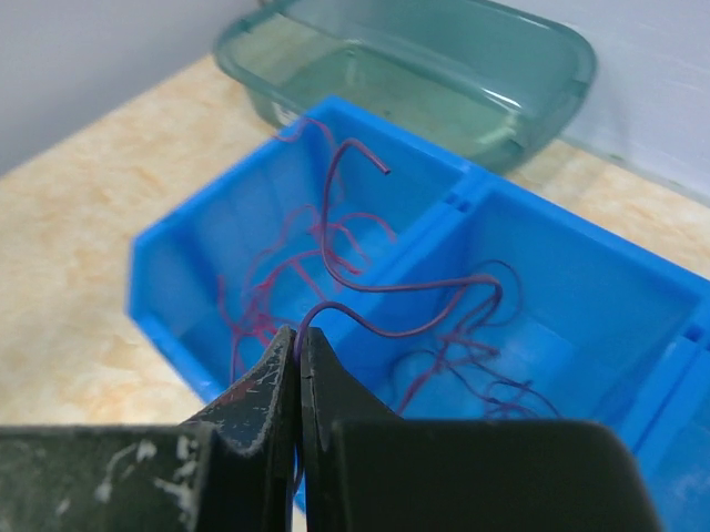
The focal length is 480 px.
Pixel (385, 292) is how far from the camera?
From where the picture was taken, pixel (385, 292) is about 28.7 cm away.
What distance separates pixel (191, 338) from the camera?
In this image, the depth of pixel (191, 338) is roughly 39.7 cm.
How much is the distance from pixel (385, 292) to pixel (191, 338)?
In the real scene, pixel (385, 292) and pixel (191, 338) are separated by 19.7 cm, point to point.
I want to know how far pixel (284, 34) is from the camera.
The camera is separated from pixel (284, 34) by 59.5 cm.
